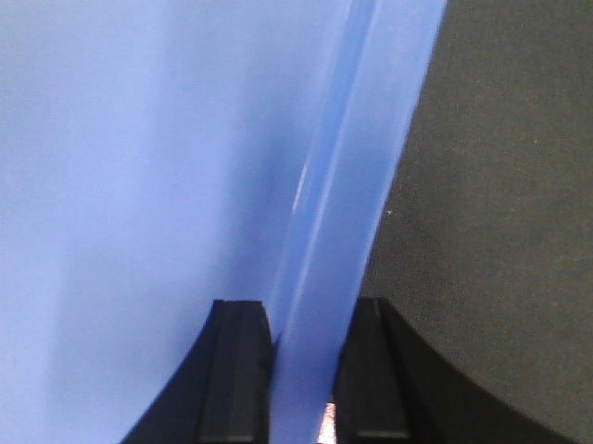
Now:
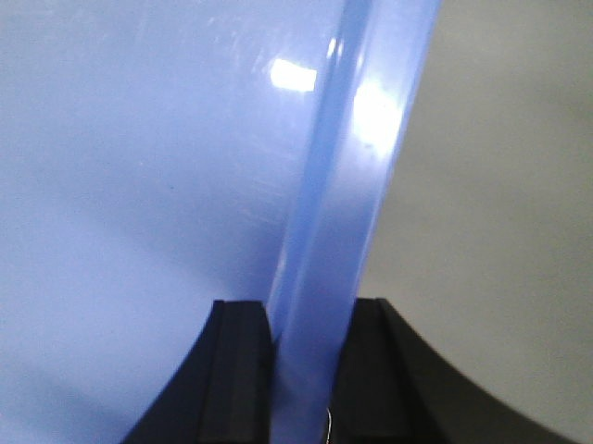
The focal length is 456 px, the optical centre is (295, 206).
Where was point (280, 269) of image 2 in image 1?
[281, 268]
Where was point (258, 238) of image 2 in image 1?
[259, 236]
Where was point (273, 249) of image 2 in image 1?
[275, 247]
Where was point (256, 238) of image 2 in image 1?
[257, 236]
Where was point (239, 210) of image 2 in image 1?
[239, 207]
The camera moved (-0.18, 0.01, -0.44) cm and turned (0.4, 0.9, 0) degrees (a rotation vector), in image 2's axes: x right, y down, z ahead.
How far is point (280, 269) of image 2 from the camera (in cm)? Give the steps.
Same point in image 1: (281, 268)
Lens distortion: small
Corrected for the turn = (281, 268) rotated by (-0.4, -0.9, 0) degrees = (274, 271)
Parallax in x = 274 - 280 = -6 px, too small to triangulate
Depth: about 16.2 cm
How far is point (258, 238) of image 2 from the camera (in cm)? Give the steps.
Same point in image 1: (259, 236)
Lens distortion: small
Corrected for the turn = (259, 236) rotated by (-0.4, -0.9, 0) degrees = (252, 239)
Parallax in x = 252 - 258 = -6 px, too small to triangulate
Depth: about 16.2 cm
